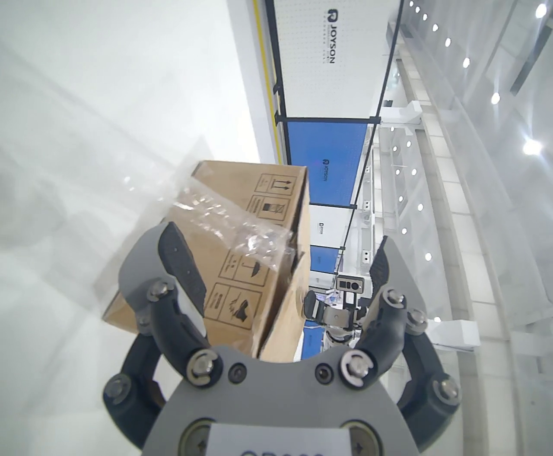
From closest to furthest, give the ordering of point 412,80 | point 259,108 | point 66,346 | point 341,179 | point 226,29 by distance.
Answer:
1. point 66,346
2. point 226,29
3. point 259,108
4. point 341,179
5. point 412,80

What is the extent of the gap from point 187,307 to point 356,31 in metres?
2.34

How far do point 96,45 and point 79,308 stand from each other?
0.763 feet

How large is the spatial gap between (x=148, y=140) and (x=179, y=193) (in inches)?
3.03

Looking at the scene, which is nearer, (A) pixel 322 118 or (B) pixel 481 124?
(A) pixel 322 118

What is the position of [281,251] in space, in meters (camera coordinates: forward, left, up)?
(0.218, -0.001, -0.025)

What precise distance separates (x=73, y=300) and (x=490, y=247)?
5.99 meters

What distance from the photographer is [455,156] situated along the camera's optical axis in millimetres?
5059

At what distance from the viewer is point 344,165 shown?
2663 mm

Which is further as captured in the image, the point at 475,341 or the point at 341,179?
the point at 475,341

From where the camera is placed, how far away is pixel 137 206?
0.22 m

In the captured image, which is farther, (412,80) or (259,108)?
(412,80)

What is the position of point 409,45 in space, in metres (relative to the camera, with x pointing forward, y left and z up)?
(6.175, -4.156, 5.927)

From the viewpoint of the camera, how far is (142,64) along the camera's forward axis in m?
0.20

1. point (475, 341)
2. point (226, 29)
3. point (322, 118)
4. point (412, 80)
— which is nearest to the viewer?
point (226, 29)

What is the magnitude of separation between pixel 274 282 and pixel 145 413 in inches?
5.82

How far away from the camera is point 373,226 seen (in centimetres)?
631.9

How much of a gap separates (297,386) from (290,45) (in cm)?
244.6

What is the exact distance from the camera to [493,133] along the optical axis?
4023 mm

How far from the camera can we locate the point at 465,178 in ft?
15.73

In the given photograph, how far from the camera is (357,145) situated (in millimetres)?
2397

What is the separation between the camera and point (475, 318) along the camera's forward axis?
3.63m

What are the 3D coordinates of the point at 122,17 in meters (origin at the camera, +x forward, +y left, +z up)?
(0.173, 0.149, 0.199)
